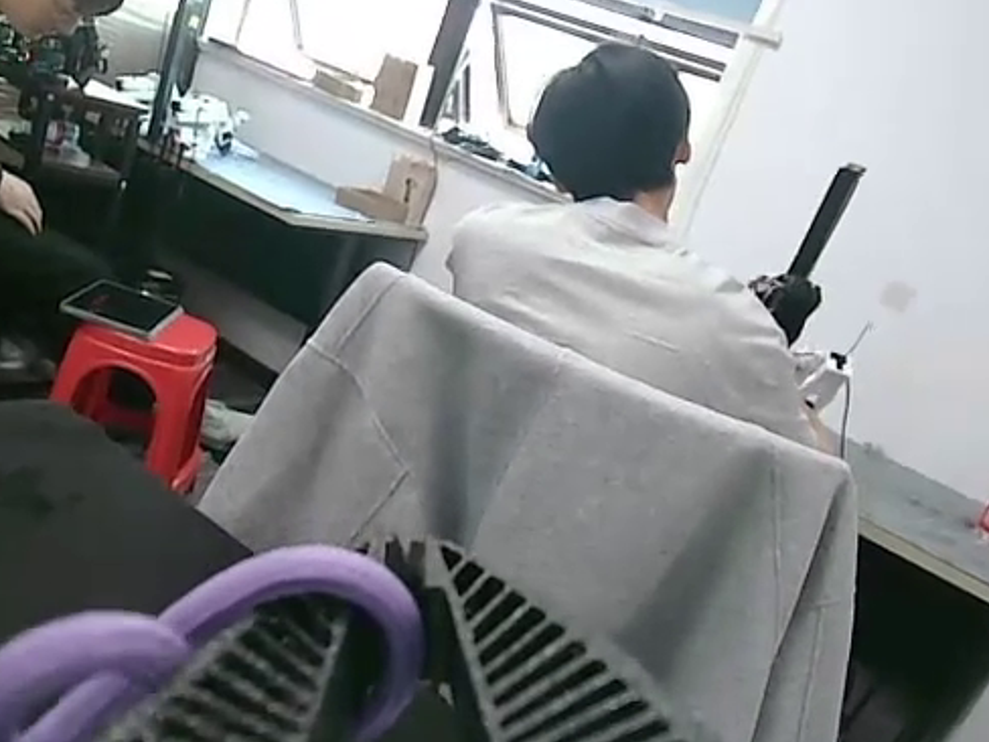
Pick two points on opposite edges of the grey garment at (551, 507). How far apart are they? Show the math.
Real size ≈ 54.2 cm
Edges: (279, 380), (847, 645)
Size in the image = √((847 - 279)² + (645 - 380)²) = 627 px
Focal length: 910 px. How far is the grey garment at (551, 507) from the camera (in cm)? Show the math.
Distance = focal length × real size / size in the image = 910 × 54.2 / 627 = 78.7 cm
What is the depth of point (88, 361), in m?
1.800
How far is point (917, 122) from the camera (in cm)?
190.4
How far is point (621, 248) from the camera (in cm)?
101.5
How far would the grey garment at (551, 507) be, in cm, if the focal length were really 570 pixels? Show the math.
Distance = focal length × real size / size in the image = 570 × 54.2 / 627 = 49.3 cm
